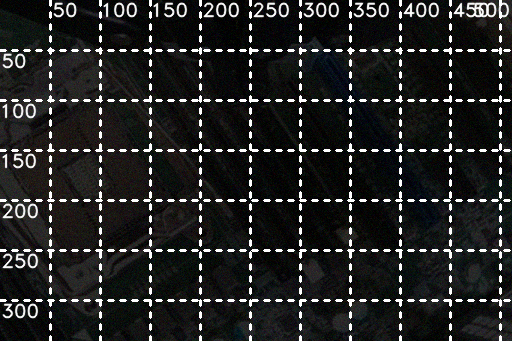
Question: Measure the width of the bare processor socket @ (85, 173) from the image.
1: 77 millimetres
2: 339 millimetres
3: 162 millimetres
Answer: 1: 77 millimetres

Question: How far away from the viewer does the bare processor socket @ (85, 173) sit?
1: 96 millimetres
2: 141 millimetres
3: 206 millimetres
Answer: 3: 206 millimetres

